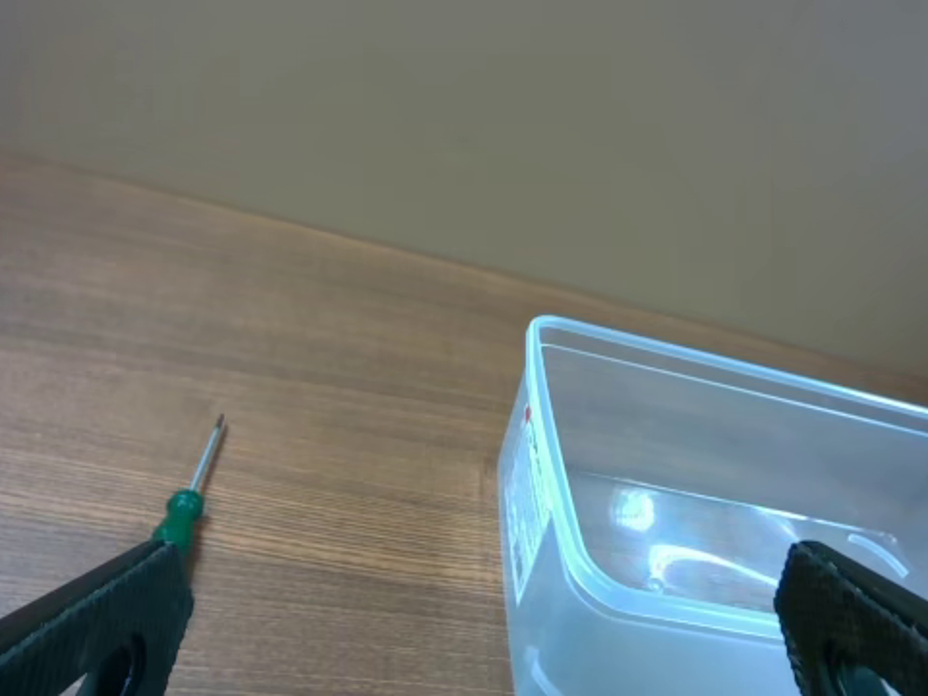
sideways move needed to align with the container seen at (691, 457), in metres? right: 0.125 m
sideways move needed to align with the screwdriver, in metres? left: 0.133 m
How far to go forward till I'm level with the container, in metres? about 0.246 m
Along the approach axis only, how far from the fingertips to the screwdriver, in metres? about 0.145 m
